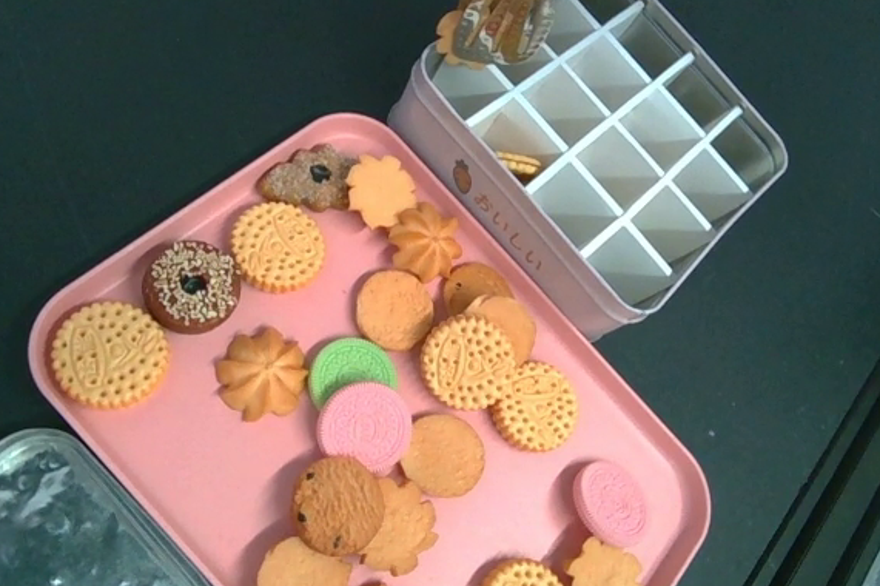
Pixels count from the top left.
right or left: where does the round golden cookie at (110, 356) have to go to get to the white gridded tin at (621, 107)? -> Right
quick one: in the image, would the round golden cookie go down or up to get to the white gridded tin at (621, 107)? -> Up
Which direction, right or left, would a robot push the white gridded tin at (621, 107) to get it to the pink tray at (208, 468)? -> Left
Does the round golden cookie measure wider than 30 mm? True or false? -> True
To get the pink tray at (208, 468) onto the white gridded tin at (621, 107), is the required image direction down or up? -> Up
